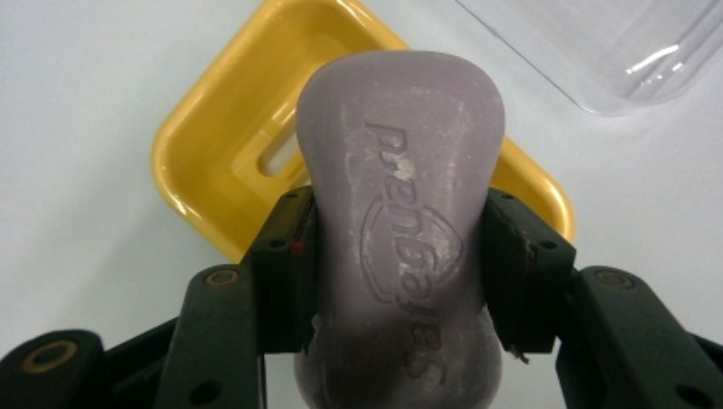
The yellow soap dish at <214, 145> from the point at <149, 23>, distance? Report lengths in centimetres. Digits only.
6.9
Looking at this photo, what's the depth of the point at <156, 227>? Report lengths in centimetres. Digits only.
16.3
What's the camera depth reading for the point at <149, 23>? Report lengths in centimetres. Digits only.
15.8
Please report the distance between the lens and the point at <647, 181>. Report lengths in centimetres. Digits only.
14.8
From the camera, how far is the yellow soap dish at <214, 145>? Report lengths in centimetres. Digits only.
13.9
